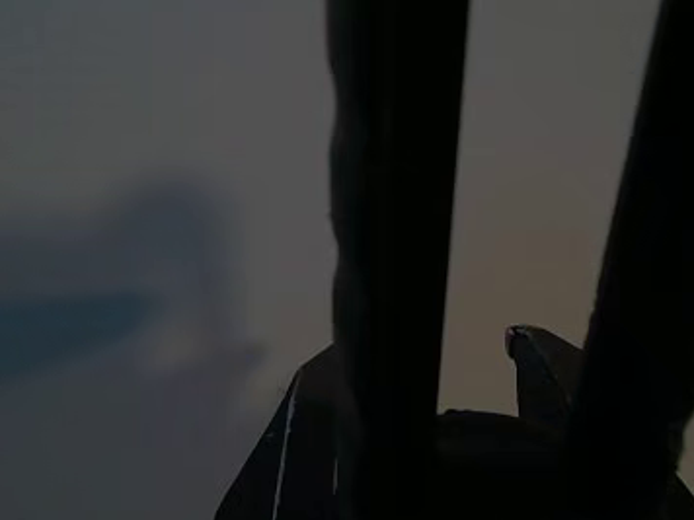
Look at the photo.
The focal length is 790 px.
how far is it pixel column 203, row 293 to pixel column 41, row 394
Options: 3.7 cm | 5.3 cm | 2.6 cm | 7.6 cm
5.3 cm
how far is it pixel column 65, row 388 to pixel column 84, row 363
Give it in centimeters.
1.0 cm.
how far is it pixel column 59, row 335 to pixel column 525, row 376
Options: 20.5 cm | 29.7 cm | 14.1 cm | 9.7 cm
14.1 cm
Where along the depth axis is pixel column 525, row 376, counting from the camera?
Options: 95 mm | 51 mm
95 mm
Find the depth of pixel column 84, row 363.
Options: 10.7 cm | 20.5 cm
20.5 cm
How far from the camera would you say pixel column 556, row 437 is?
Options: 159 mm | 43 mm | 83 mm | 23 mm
83 mm
